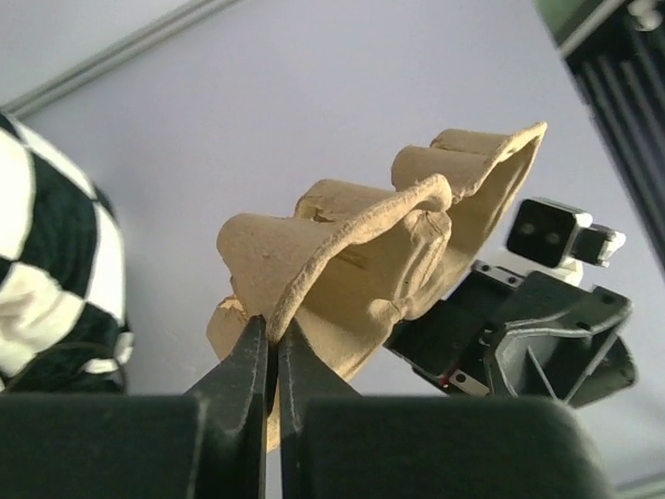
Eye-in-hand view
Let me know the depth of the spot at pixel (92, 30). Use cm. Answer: 79.7
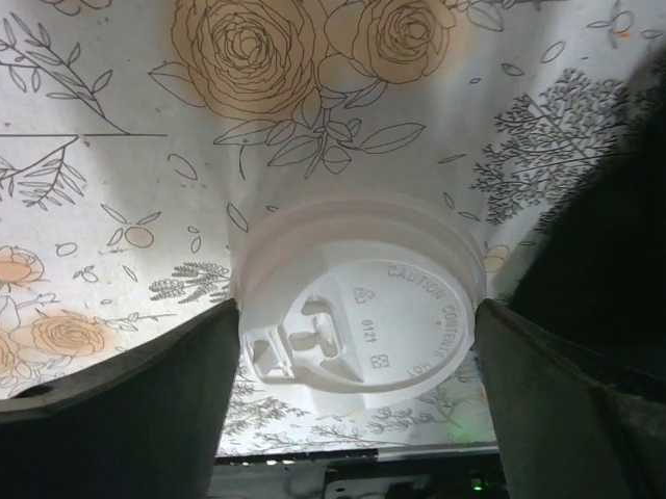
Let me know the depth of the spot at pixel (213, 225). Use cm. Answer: 15.8
